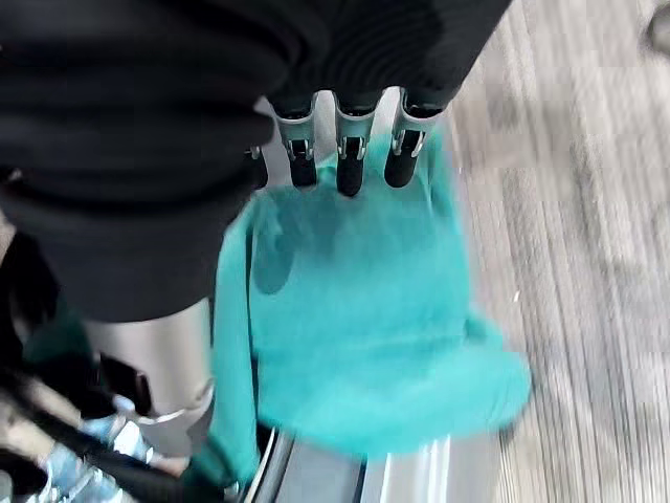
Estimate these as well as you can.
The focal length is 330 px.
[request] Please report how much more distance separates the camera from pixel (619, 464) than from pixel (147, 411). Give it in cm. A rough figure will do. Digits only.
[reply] 24
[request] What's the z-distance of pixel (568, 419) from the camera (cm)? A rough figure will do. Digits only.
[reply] 34
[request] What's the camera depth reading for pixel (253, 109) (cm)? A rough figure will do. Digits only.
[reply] 6
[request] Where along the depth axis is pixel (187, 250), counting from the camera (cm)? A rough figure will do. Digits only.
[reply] 6
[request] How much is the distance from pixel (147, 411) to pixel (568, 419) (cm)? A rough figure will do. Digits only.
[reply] 41
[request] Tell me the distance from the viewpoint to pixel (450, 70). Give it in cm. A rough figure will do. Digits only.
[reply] 8
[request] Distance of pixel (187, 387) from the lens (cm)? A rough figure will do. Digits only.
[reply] 8
